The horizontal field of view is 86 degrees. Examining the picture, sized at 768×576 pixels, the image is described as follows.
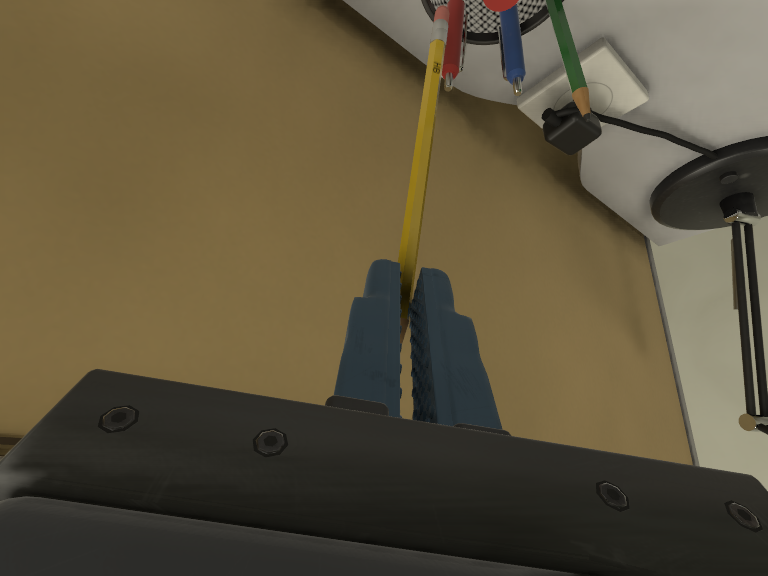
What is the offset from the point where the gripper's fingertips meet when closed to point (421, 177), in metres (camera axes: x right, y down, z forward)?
(0.008, -0.045, 0.016)

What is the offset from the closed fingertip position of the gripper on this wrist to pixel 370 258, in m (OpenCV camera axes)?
(-0.017, -0.020, 0.134)

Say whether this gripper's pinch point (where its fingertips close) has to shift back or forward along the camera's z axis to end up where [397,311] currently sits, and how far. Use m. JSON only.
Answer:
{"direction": "back", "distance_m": 0.034}

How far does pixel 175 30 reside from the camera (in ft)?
0.789

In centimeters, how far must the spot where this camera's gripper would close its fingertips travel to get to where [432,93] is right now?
9.3

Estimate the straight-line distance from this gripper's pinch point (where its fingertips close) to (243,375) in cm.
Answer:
10.9

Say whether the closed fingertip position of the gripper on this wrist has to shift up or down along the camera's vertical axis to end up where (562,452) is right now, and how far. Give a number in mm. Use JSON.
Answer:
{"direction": "down", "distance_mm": 27}

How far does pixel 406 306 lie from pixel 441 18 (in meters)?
0.145

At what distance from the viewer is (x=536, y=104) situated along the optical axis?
0.385m

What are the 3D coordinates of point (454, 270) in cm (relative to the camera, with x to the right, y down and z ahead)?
(5.8, -1.5, 34.0)

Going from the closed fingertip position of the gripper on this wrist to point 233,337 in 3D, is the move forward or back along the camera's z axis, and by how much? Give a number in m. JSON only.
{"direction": "forward", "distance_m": 0.060}

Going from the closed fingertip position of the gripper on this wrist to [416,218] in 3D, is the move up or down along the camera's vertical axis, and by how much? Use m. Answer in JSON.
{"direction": "up", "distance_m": 0.027}

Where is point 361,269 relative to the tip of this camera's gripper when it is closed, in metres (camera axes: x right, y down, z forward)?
(-0.023, -0.012, 0.126)

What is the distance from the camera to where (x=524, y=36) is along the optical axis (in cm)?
33.9

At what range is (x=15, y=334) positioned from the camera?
0.161m

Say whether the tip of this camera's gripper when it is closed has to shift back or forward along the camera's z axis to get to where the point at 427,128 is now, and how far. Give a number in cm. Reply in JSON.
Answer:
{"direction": "forward", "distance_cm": 2.4}

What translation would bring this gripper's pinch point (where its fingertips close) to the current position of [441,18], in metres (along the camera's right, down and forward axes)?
(0.020, -0.129, 0.044)

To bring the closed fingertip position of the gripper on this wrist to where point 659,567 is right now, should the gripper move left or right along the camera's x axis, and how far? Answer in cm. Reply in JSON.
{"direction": "right", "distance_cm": 2.7}
